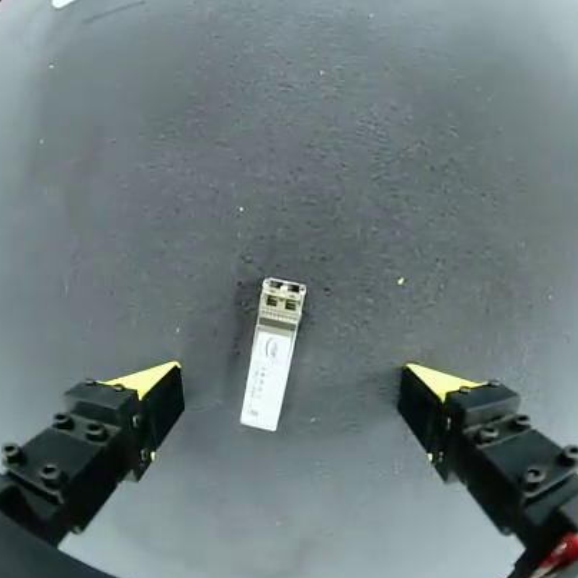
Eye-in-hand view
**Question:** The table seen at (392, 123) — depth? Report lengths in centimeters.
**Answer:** ~10.0 centimeters

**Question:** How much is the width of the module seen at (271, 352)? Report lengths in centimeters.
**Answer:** ~1.4 centimeters

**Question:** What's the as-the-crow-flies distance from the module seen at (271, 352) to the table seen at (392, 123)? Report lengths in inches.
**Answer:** ~3.6 inches

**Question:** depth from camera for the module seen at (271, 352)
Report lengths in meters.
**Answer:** ~0.095 meters

